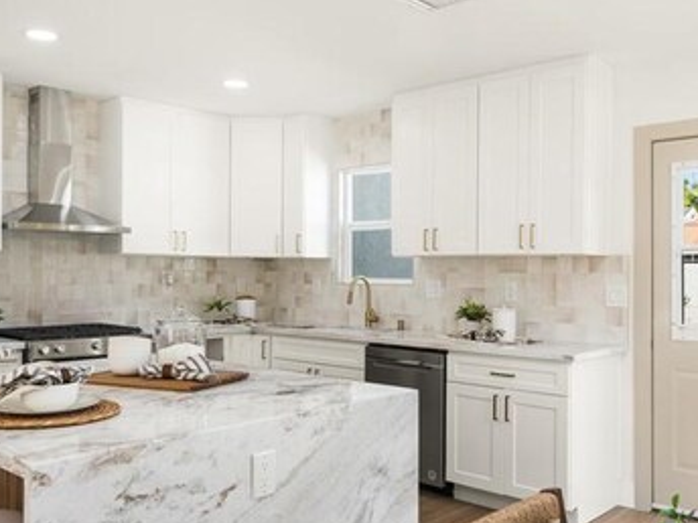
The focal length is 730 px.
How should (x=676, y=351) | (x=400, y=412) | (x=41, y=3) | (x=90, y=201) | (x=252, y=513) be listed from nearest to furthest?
1. (x=252, y=513)
2. (x=400, y=412)
3. (x=41, y=3)
4. (x=676, y=351)
5. (x=90, y=201)

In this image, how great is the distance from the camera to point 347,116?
5.62 meters

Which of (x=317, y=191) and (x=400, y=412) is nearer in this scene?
(x=400, y=412)

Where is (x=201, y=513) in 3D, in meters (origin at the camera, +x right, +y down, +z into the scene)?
(-0.36, 0.63, 1.79)

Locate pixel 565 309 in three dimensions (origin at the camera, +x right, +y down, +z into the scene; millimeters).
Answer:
(1304, 290, 4369)

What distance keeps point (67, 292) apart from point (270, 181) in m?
1.66

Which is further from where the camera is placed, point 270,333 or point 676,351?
point 270,333

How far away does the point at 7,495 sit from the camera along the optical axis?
2.23 metres

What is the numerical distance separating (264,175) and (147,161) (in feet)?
2.94

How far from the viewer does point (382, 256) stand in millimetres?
5482

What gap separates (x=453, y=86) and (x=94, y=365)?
8.99 feet

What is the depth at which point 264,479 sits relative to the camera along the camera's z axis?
192 cm

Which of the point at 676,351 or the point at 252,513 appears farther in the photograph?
the point at 676,351

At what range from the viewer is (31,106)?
4779mm

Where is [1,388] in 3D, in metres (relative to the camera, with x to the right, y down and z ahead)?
(-1.03, 0.38, 2.16)

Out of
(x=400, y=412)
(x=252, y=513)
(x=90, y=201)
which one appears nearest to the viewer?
(x=252, y=513)

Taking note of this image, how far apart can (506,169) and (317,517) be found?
273 centimetres

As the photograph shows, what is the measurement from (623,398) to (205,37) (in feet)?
9.86

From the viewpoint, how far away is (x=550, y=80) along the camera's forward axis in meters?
4.08

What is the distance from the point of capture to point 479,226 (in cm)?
439

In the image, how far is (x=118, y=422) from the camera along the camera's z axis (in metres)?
1.83

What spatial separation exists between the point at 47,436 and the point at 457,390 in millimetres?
2805

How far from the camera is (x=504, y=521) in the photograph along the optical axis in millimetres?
1276
